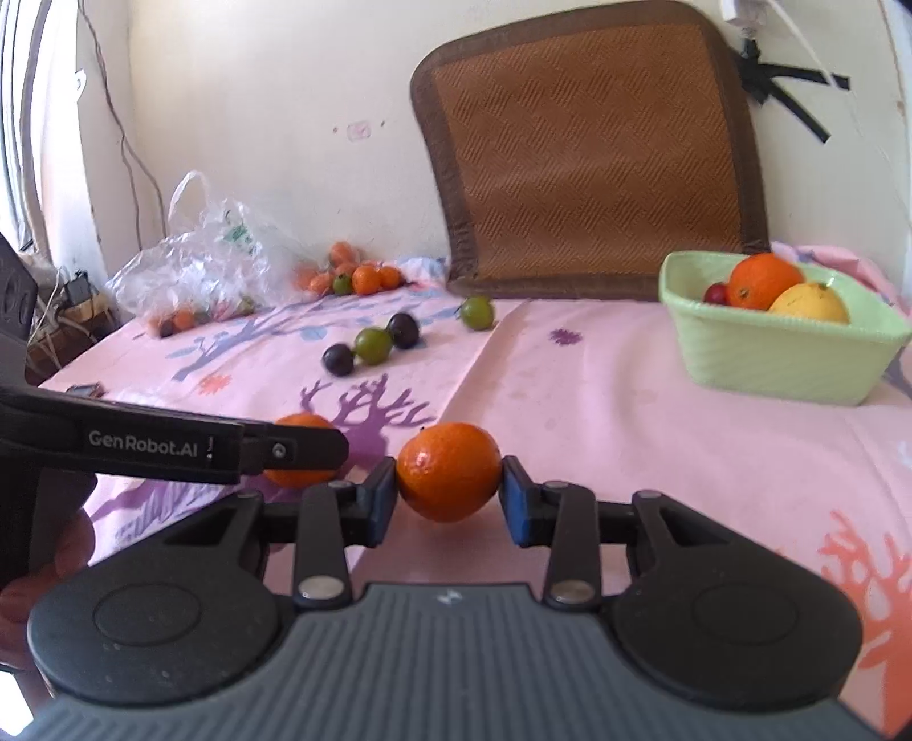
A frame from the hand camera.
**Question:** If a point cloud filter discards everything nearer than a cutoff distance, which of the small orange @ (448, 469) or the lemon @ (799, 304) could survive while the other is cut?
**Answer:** the lemon

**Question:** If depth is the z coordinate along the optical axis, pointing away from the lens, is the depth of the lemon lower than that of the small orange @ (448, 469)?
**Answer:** no

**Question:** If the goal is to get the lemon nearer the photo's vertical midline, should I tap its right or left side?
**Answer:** right

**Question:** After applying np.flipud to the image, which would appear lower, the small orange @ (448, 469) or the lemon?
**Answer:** the lemon

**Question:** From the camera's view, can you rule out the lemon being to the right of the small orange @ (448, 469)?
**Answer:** no

